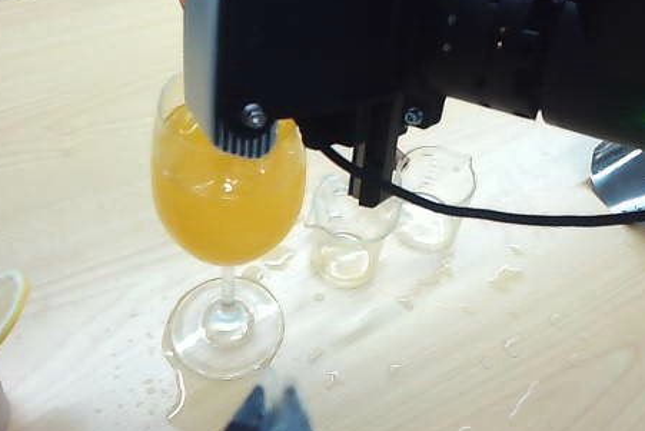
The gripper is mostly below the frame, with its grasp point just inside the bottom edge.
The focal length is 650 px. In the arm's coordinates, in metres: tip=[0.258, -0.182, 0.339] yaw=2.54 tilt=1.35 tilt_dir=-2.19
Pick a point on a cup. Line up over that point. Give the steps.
Cup: at (352, 231)
Going straight down, the gripper lands: below the image
Gap right in the image ≈ 0.039 m
Gap up in the image ≈ 0.288 m
Image right, in the arm's axes = (cos(yaw), sin(yaw)) = (cos(2.54), sin(2.54)) = (-0.824, 0.566)
Image up, in the arm's axes = (-sin(yaw), cos(yaw)) = (-0.566, -0.824)
Move = gap right × image right + gap up × image up = 0.039 × (-0.824, 0.566) + 0.288 × (-0.566, -0.824) = (-0.195, -0.215) m
New position = tip + move = (0.258, -0.182) + (-0.195, -0.215) = (0.063, -0.397) m
Distance to move = √((-0.195)² + (-0.215)²) = 0.290 m
Lined up before moving (within 0.02 m)? 0.290 ≥ 0.02, so no
